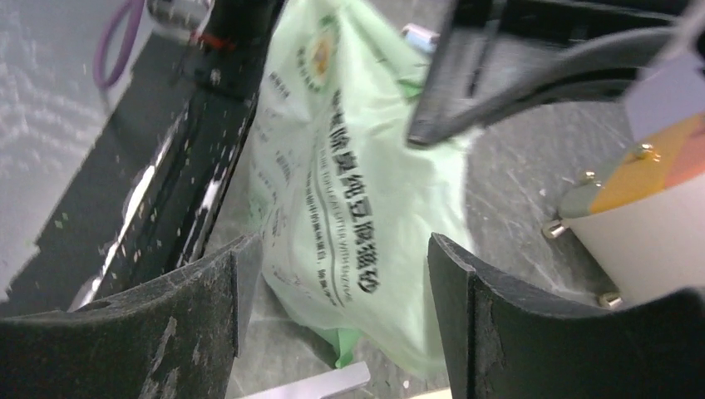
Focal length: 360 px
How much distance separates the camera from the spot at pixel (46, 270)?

28cm

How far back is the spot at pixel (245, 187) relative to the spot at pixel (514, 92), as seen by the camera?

20cm

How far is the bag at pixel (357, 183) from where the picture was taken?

19cm

